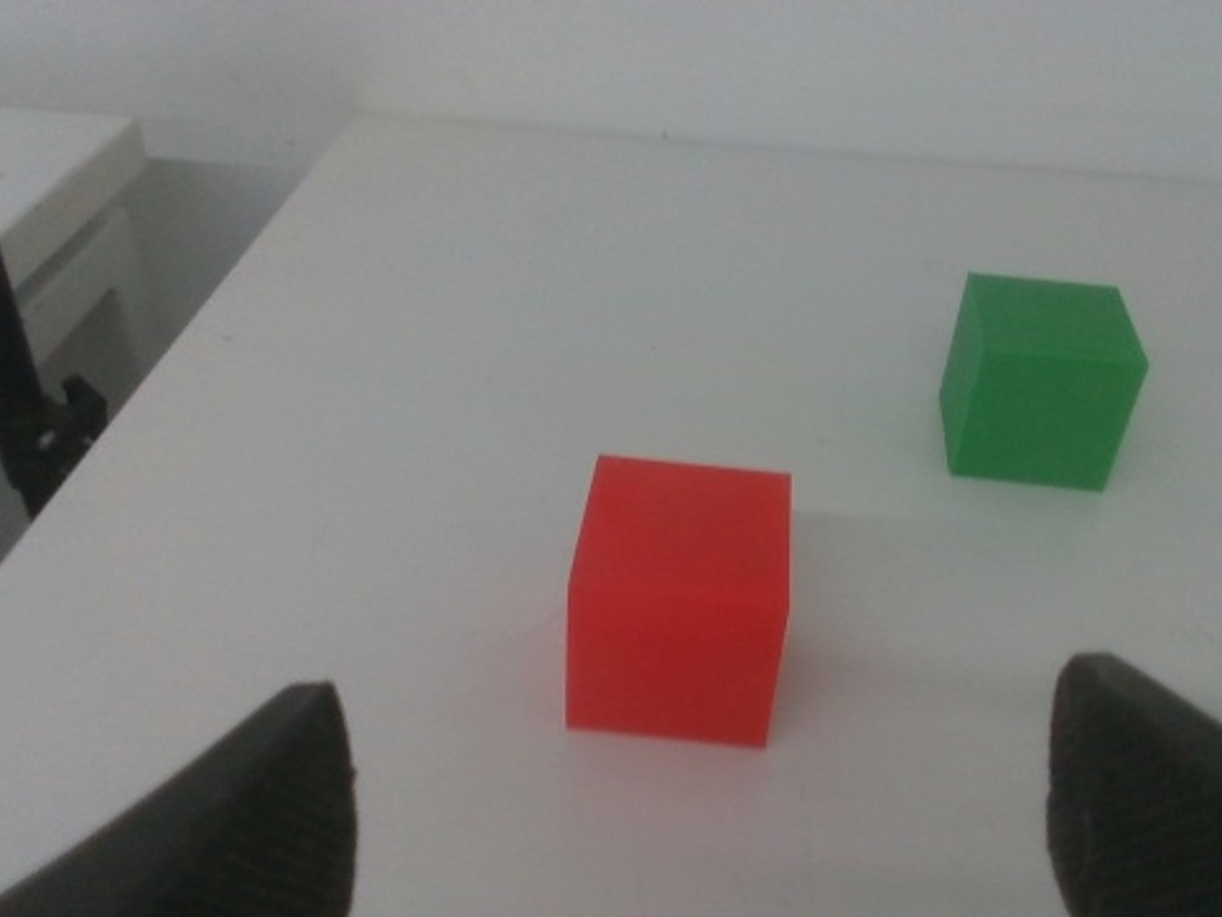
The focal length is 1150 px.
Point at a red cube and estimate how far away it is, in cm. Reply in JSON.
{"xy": [681, 594], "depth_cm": 25.8}
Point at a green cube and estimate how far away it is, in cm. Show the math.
Pixel: (1037, 378)
Opposite edges: (1031, 482), (1055, 280)
Size in pixels = √((1055 - 1031)² + (482 - 280)²) = 203 px
Actual size ≈ 6.8 cm
Depth = focal length × actual size / size in pixels = 1150 × 6.8 / 203 = 38.5 cm
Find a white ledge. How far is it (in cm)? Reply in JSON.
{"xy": [59, 169], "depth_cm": 51.7}
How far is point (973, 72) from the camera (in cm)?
58.4
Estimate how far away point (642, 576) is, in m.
0.261
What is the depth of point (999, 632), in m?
0.327
